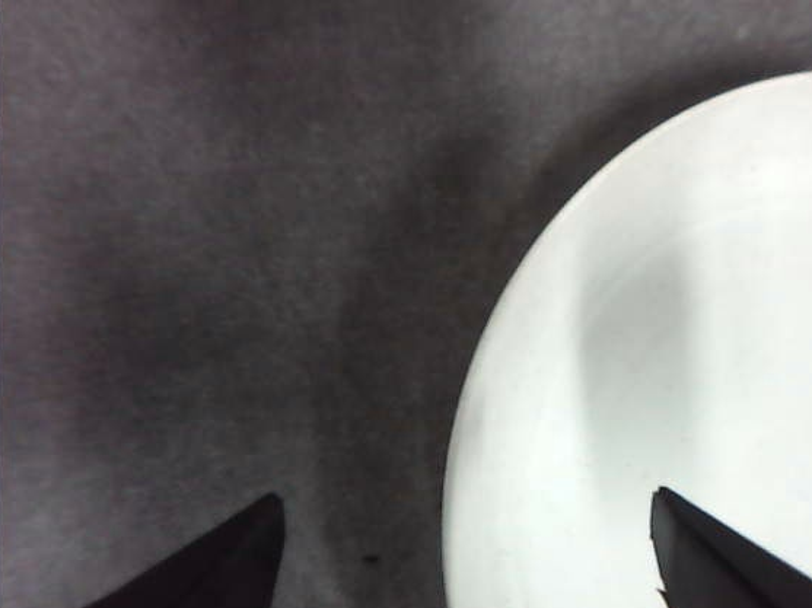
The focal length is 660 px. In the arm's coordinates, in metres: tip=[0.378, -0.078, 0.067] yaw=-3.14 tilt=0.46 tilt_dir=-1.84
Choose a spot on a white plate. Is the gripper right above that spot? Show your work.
White plate: at (722, 379)
Where the gripper would land: (464, 497)
Gap right in the image ≈ 0.072 m
Gap up in the image ≈ 0.026 m
Image right, in the arm's axes = (cos(yaw), sin(yaw)) = (cos(-3.14), sin(-3.14)) = (-1.000, -0.002)
Image up, in the arm's axes = (-sin(yaw), cos(yaw)) = (0.002, -1.000)
Move = gap right · image right + gap up · image up = 0.072 · (-1.000, -0.002) + 0.026 · (0.002, -1.000) = (-0.072, -0.026) m
Goal = tip + move = (0.378, -0.078) + (-0.072, -0.026) = (0.306, -0.104) m
Length of the move = √((-0.072)² + (-0.026)²) = 0.077 m
Lined up (within 0.02 m)? 0.077 ≥ 0.02, so no
